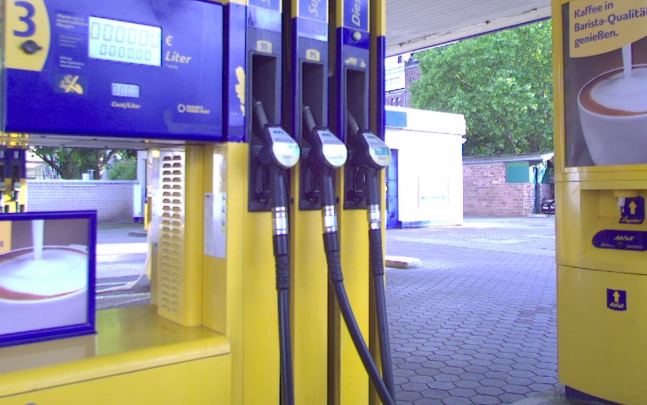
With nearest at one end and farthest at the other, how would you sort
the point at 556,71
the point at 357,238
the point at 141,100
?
the point at 141,100, the point at 556,71, the point at 357,238

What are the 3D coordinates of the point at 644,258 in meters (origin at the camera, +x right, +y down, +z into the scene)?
(7.37, 1.23, 13.89)

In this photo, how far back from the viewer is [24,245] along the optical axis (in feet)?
25.1

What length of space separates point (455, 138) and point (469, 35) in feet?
42.1

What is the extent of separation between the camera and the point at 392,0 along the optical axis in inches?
73.5

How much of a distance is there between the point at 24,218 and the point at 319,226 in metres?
4.59

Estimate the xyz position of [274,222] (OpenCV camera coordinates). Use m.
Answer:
(-1.62, 0.63, 20.36)

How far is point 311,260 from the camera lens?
10676mm

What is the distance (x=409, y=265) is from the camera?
11215 millimetres

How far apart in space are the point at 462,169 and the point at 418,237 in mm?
6965

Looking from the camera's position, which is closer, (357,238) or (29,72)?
(29,72)

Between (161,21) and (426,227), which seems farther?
(426,227)

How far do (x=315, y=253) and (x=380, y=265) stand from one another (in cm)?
142

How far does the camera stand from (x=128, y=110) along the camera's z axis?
49.4 inches

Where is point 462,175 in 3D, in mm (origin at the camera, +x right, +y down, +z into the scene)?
(5875, -1112, 25505)

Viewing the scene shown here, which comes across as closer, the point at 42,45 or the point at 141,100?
the point at 141,100

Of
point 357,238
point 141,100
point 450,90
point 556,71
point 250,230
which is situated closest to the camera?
point 141,100

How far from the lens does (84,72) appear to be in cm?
123

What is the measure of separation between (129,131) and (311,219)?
9245 mm

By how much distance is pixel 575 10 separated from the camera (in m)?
3.61

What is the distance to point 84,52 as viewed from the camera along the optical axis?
3.97 ft

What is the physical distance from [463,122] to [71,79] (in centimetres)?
2520

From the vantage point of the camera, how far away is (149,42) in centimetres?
130
